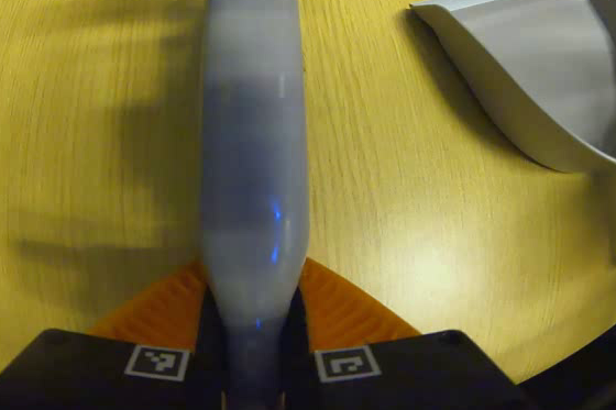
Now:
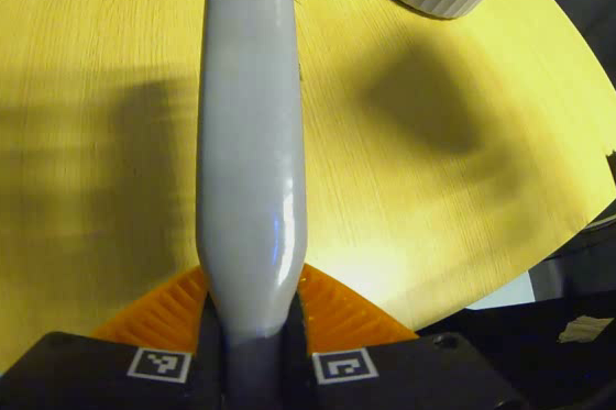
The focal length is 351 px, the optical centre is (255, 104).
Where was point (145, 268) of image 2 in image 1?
hidden
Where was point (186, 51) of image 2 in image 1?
out of view
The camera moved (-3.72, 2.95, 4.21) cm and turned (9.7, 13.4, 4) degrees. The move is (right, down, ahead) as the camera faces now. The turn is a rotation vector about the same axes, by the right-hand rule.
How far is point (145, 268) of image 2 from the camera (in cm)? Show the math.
Match in image 1: hidden, so can't triangulate
Estimated depth ≈ 19.1 cm
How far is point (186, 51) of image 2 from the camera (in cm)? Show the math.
Match in image 1: out of view, so can't triangulate
Estimated depth ≈ 28.6 cm
